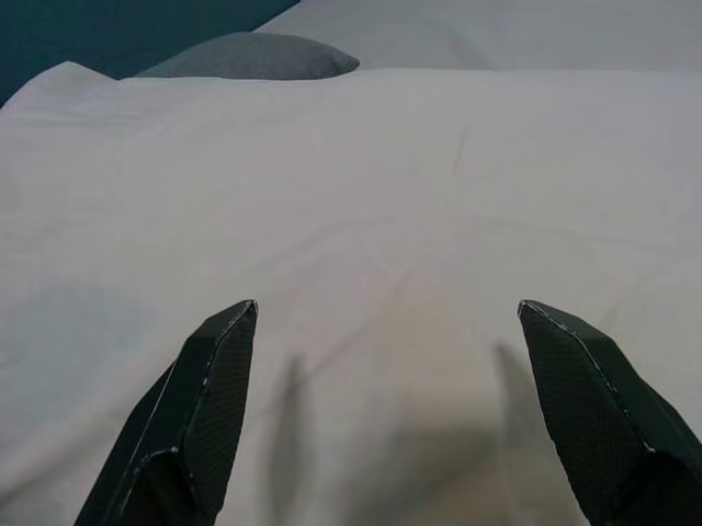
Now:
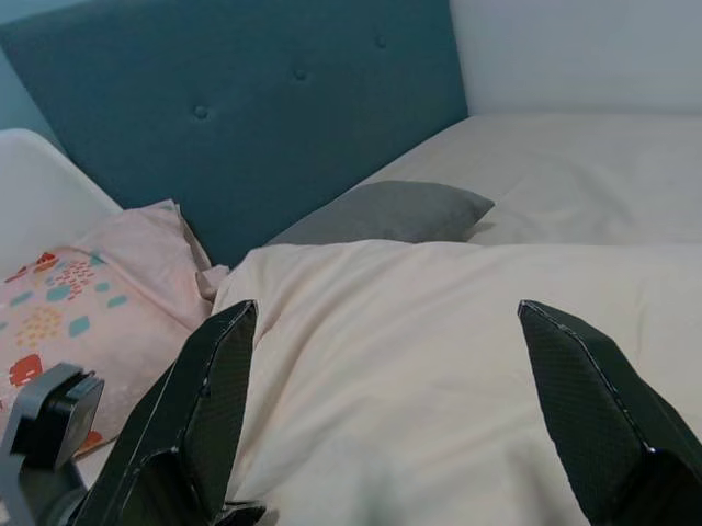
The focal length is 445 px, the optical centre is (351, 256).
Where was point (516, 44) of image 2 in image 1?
out of view
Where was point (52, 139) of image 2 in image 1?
out of view
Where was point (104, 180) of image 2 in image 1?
out of view
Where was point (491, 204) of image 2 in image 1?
[356, 62]
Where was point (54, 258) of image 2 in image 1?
out of view
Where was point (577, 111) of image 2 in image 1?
out of view
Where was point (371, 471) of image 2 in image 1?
[125, 308]
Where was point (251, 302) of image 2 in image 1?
on the gripper
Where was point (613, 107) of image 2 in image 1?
out of view
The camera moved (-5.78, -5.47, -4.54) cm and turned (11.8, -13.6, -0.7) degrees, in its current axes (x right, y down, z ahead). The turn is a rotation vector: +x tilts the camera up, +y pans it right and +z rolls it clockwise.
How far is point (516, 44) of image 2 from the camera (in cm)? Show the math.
In image 1: out of view, so can't triangulate
Depth: about 93.6 cm
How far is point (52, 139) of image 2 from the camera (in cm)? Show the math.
In image 1: out of view, so can't triangulate
Depth: about 71.7 cm
